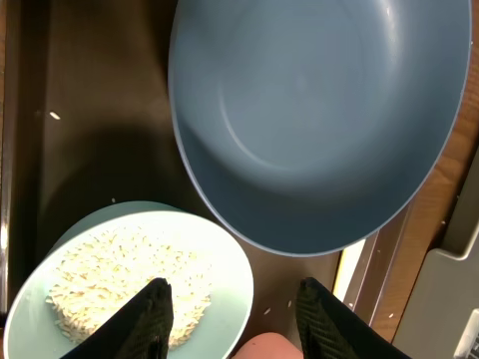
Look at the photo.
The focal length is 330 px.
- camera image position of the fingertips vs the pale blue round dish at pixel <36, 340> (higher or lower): Higher.
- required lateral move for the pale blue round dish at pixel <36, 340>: Left.
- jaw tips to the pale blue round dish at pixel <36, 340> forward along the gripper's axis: 0.04 metres.
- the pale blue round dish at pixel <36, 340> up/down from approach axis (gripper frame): 0.07 metres down.
